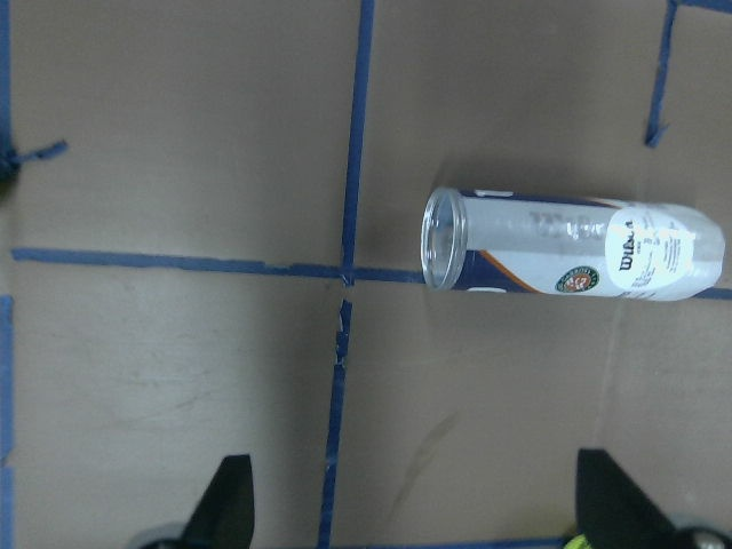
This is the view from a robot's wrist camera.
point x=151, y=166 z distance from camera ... 37.4 centimeters.
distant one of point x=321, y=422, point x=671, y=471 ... Point x=671, y=471.
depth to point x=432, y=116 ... 40.4 centimeters.
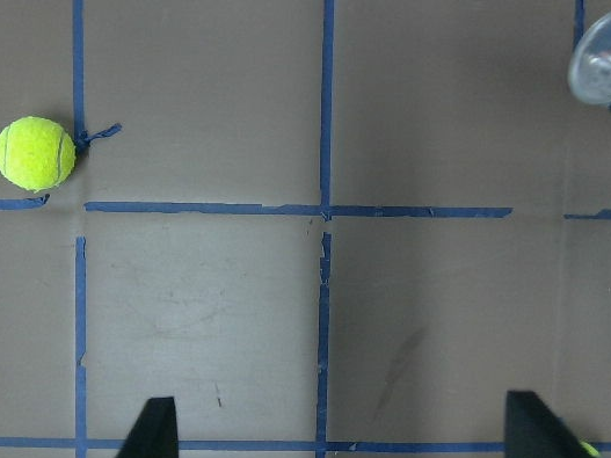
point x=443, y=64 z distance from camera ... 52.1 centimeters.
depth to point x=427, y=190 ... 53.2 centimeters.
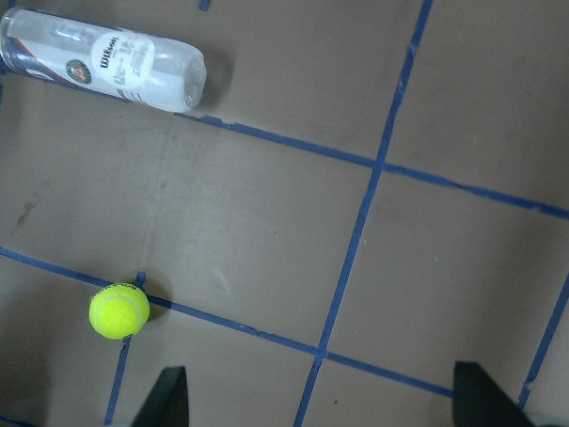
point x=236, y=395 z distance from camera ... 55.8 centimeters.
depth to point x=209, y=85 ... 51.4 centimeters.
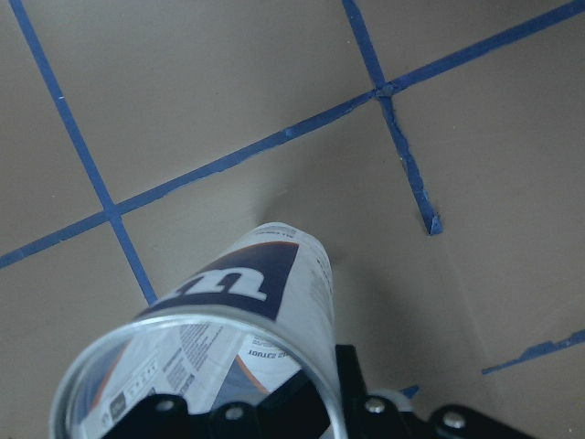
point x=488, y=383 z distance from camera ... 35.1 centimeters.
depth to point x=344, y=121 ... 33.1 centimeters.
